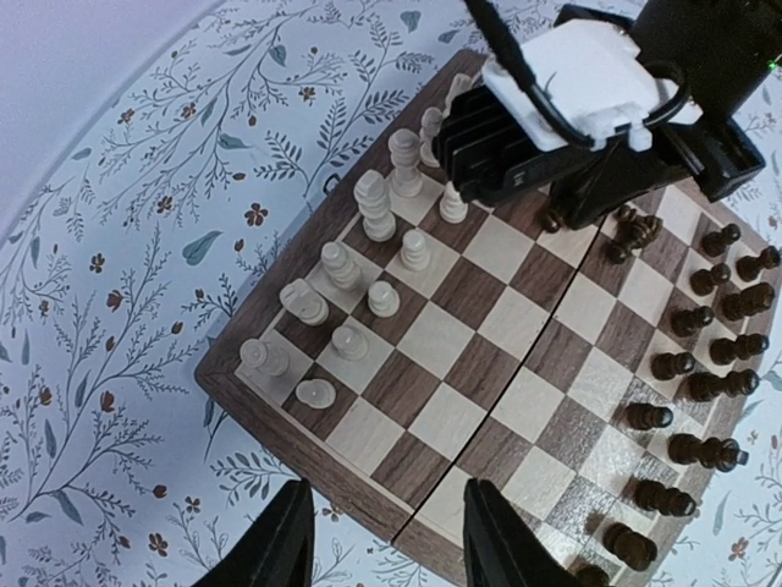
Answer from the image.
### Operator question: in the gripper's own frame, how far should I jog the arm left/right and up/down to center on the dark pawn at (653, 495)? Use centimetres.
right 13.6 centimetres, then down 8.1 centimetres

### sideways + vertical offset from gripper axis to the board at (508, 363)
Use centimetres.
right 6.1 centimetres, then down 3.6 centimetres

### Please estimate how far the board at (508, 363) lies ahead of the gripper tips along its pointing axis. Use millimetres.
around 106 millimetres

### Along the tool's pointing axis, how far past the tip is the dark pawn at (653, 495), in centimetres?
around 4.2 centimetres

